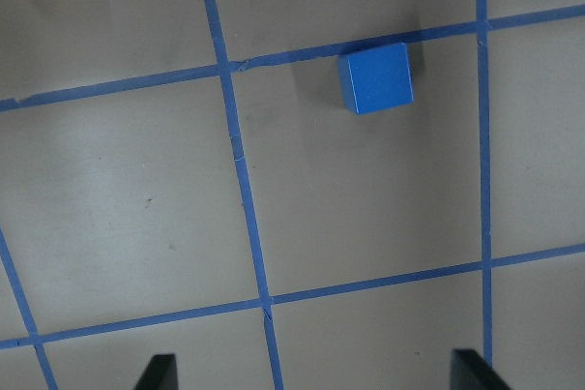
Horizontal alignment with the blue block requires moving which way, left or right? Right, judging by the image.
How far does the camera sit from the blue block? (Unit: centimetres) Looks like 36.9 centimeters.
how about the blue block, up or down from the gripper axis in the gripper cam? Should be up.
